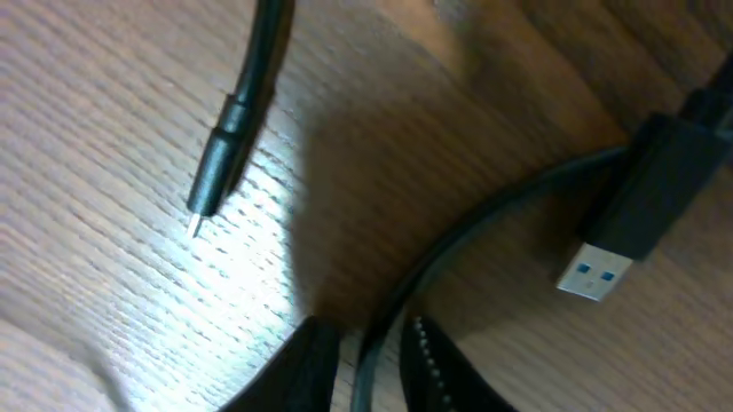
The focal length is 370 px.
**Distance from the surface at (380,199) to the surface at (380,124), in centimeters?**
Best guess: 1.7 cm.

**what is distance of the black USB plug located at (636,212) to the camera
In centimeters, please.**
That's 7.3 cm.

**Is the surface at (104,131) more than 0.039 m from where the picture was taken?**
yes

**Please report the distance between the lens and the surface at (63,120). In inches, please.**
3.3 in, roughly.

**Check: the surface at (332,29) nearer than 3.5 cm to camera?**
no

